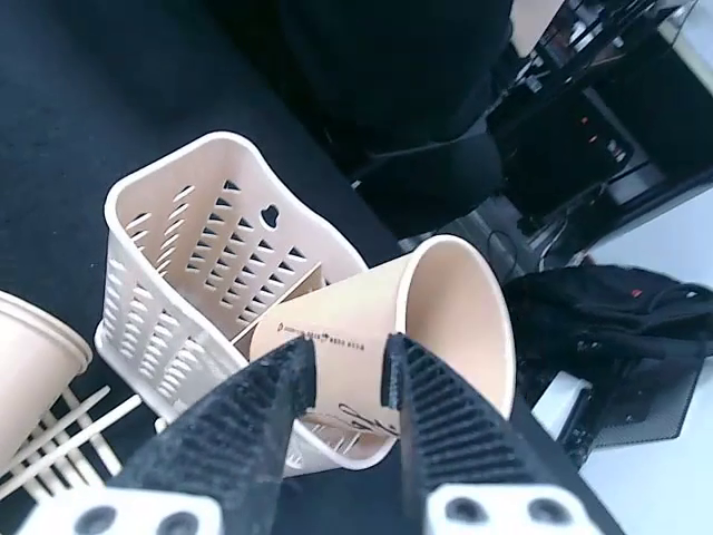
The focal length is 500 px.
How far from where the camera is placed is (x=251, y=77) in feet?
1.60

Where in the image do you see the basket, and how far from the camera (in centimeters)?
(206, 256), 36.8 centimeters

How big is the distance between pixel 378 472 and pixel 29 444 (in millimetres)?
233

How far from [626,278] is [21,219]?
3.820 feet

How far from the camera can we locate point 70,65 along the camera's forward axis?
406 mm

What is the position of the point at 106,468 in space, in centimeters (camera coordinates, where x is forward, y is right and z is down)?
(30.6, -14.7, 12.5)

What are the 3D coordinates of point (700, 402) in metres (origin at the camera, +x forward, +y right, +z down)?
(0.857, 0.593, 0.241)

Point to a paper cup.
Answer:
[384, 319]

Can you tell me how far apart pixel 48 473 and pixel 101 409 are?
44 millimetres

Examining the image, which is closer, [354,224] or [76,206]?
[76,206]

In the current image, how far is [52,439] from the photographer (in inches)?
11.79

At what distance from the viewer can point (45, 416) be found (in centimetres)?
30.0

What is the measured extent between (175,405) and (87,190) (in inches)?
6.92

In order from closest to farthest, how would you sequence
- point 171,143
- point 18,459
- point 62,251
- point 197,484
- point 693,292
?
point 197,484, point 18,459, point 62,251, point 171,143, point 693,292

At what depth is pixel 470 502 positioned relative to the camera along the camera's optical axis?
7.7 centimetres

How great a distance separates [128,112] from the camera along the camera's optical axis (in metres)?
0.41

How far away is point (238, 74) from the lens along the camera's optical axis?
18.96 inches

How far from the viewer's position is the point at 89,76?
41.1 centimetres

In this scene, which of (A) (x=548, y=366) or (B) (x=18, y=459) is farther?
(A) (x=548, y=366)
